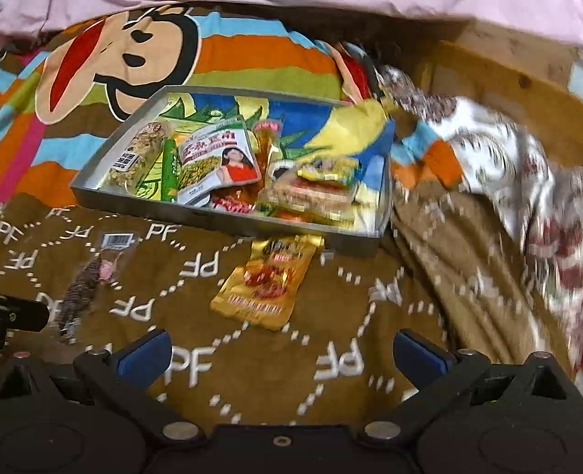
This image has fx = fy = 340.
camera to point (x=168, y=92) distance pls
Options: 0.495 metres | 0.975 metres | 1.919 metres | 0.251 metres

0.495 metres

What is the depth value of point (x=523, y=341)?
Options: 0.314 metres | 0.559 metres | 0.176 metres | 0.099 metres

0.176 metres

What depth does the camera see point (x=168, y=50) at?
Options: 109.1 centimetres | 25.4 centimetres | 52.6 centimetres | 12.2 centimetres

52.6 centimetres

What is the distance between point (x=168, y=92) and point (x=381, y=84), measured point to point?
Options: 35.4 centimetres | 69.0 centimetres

35.4 centimetres

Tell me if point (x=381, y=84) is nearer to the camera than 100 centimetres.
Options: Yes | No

Yes

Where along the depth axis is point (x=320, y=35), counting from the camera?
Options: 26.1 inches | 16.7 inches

26.1 inches

